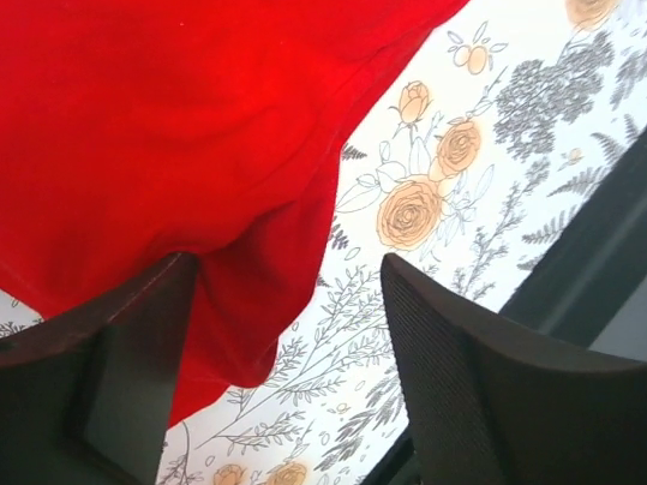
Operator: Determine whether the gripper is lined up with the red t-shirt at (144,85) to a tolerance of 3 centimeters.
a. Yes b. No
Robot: b. No
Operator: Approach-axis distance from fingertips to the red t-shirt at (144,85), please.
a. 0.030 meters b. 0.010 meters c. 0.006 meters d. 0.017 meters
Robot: a. 0.030 meters
